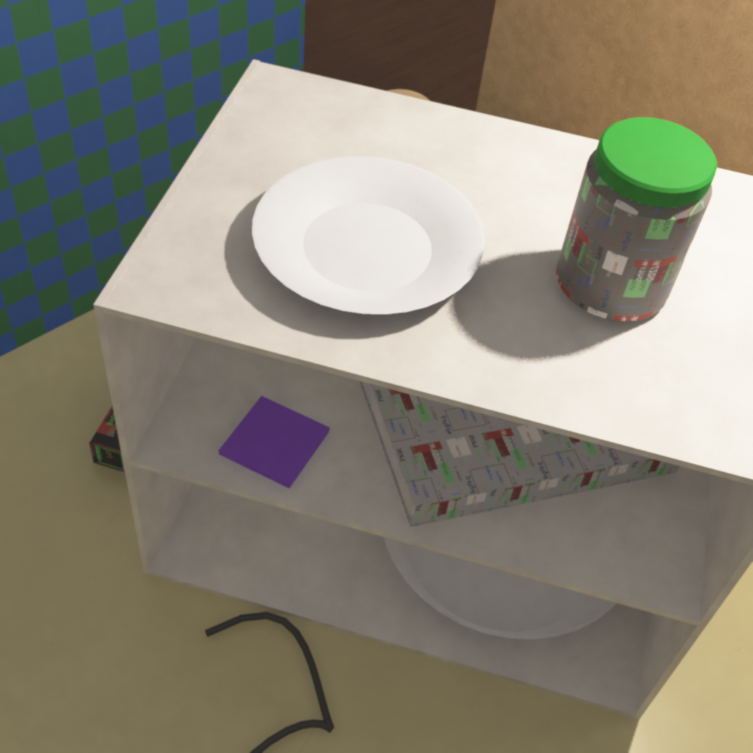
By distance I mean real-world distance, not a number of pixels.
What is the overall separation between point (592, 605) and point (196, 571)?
0.359m

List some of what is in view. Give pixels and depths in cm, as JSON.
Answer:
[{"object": "jar", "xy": [635, 217], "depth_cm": 61.8}]

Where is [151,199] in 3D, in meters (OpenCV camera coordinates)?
(-0.338, -0.266, 1.538)

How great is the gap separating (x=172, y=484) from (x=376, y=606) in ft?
0.704

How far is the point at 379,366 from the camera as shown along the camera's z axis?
649 millimetres

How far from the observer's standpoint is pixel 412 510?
2.527 ft

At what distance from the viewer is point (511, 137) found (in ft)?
2.673

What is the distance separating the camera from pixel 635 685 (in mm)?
893

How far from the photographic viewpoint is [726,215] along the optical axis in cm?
77.3

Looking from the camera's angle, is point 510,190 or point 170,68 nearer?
point 510,190

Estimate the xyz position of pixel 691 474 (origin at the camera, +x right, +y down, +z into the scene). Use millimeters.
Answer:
(256, 79, 830)

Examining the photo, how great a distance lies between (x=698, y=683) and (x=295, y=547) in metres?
0.381

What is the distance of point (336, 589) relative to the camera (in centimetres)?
92.9

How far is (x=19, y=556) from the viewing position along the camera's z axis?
931 millimetres

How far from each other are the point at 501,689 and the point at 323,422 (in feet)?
0.931

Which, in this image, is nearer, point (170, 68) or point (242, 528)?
point (242, 528)

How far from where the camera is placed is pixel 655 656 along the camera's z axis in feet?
2.805

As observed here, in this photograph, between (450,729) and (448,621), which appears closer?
(450,729)
